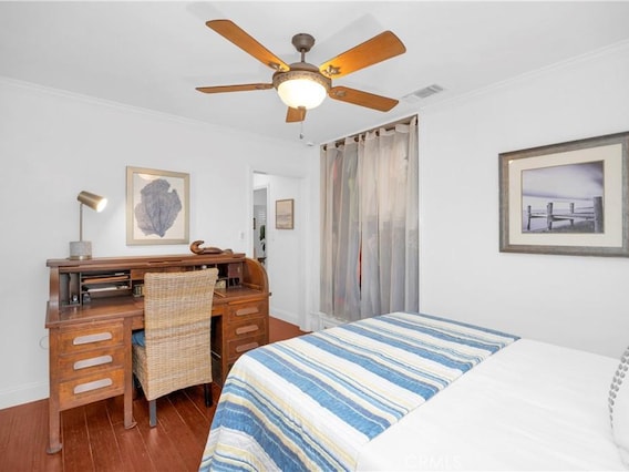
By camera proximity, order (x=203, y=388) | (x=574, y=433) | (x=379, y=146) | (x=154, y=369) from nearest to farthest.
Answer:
(x=574, y=433)
(x=154, y=369)
(x=203, y=388)
(x=379, y=146)

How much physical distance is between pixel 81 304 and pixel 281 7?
2468 mm

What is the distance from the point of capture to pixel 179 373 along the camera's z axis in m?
2.38

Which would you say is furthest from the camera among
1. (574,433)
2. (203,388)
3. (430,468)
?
(203,388)

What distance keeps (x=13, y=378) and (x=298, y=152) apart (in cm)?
354

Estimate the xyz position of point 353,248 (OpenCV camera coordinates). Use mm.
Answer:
(464, 148, 3757)

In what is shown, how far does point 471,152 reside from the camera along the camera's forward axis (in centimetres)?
273

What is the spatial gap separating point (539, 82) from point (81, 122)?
3.65 meters

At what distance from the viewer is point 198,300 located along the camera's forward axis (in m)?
2.42

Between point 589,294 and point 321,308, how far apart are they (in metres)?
2.77

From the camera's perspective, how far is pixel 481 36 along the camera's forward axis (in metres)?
1.91

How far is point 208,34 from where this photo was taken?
190cm

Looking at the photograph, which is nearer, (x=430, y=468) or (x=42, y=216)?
(x=430, y=468)

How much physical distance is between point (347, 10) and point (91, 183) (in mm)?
2505

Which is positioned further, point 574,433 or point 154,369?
point 154,369

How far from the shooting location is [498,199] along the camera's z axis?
8.36 ft

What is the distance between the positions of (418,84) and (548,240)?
5.00 ft

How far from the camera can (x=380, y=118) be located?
3306mm

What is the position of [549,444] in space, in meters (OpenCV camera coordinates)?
(0.69, 0.61, 0.94)

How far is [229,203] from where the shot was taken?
3.64m

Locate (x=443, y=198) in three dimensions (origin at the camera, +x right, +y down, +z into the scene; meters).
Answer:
(1.18, -0.34, 2.92)

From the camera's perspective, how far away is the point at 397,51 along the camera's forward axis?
4.85ft

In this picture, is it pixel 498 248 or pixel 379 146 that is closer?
pixel 498 248
